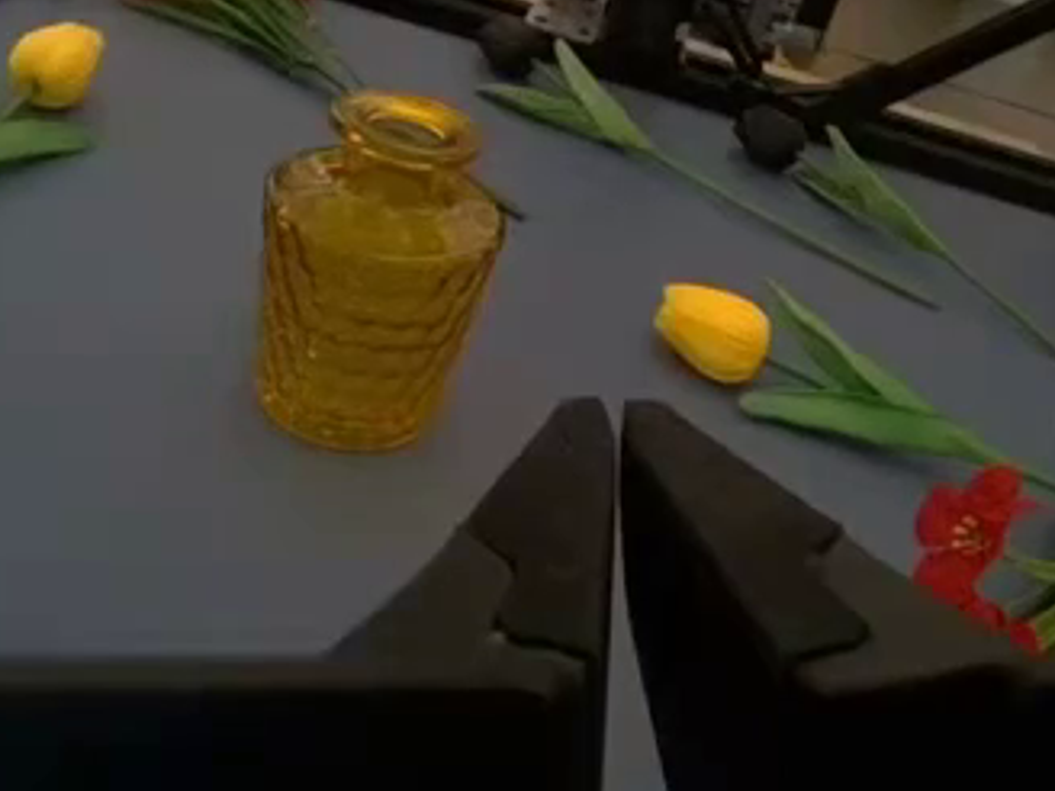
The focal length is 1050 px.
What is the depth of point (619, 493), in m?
0.09
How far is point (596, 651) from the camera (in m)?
0.06
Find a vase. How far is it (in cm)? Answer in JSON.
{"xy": [377, 271], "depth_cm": 29.6}
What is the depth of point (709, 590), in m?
0.07
